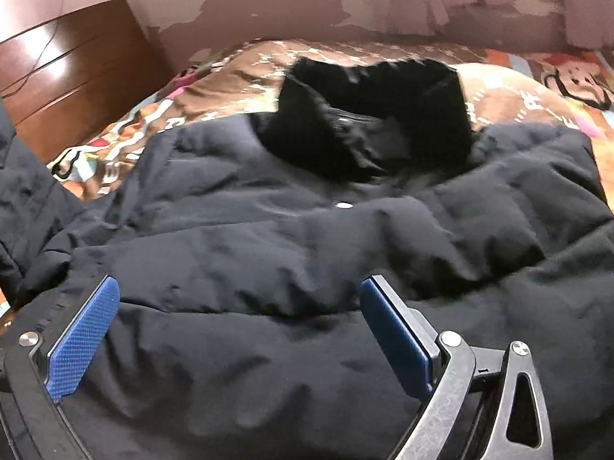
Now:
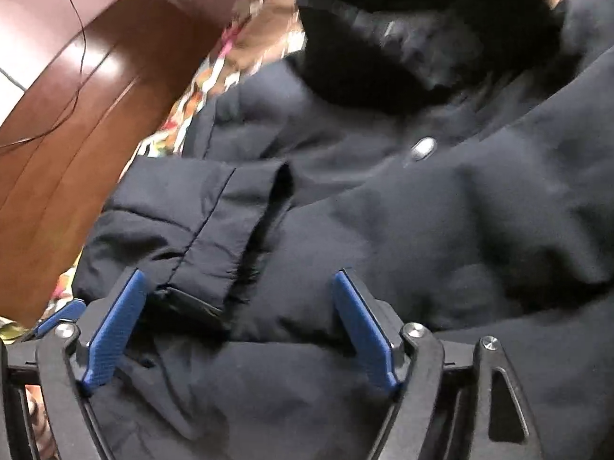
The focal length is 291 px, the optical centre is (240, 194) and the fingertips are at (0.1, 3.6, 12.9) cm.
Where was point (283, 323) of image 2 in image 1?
[242, 296]
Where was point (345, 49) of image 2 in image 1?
[307, 122]
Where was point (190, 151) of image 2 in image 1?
[146, 164]
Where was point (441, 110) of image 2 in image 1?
[364, 185]
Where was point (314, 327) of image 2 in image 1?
[268, 301]
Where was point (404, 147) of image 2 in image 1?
[331, 204]
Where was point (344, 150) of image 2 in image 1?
[287, 194]
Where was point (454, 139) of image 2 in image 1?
[375, 198]
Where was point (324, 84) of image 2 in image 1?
[282, 144]
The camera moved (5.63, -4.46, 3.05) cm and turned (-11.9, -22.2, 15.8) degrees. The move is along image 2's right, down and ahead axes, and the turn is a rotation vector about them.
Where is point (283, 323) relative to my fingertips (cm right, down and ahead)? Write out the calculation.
Match in image 1: (242, 296)
Lens distortion: small
Without the rotation = (242, 296) rotated by (11.9, 22.2, -15.8) degrees = (379, 218)
Shift in y = 218 - 323 = -105 px
Pixels from centre = 218 - 194 = 24 px
Depth = (focal length * move down - pixels from centre * move ahead) / shift = (291 * (-4.46) - 24 * 3.05) / (-105) = (-1297.86 - 73.2) / (-105) = -1371.06 / (-105) = 13.1 cm
Right of the camera ≈ 2.1 cm
Down from the camera ≈ 6.3 cm
Offset = (right, down, depth) - fingertips = (2.1, 6.3, 13.1) - (0.1, 3.6, 12.9) = (2.0, 2.7, 0.2) cm
Is that point where the fingertips would close? no
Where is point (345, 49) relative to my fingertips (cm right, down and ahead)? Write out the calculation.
Match in image 1: (307, 122)
Lens distortion: too large to triangulate
Estimated depth ≈ 18.9 cm
Right of the camera ≈ 7.9 cm
Down from the camera ≈ -10.9 cm
Offset = (right, down, depth) - fingertips = (7.9, -10.9, 18.9) - (0.1, 3.6, 12.9) = (7.8, -14.5, 6.0) cm
Is that point where the fingertips would close? no
